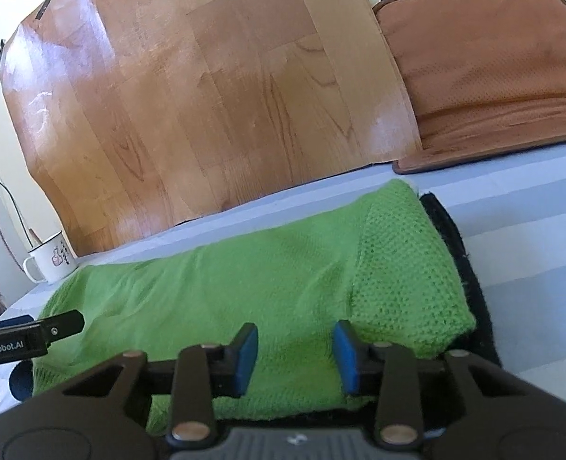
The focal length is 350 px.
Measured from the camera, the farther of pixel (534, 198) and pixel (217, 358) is pixel (534, 198).
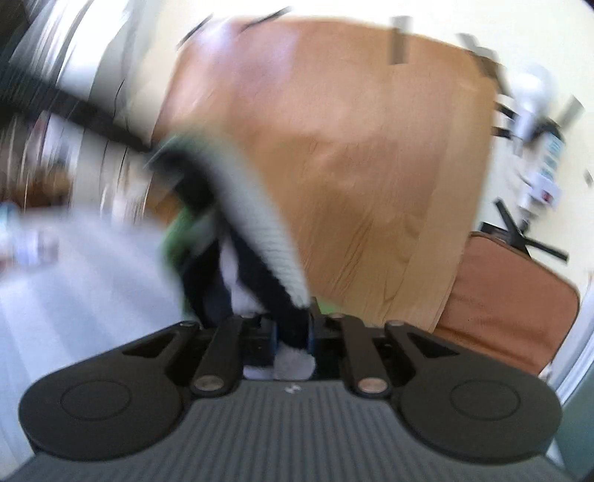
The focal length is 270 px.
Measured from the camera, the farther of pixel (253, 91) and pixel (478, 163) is pixel (253, 91).
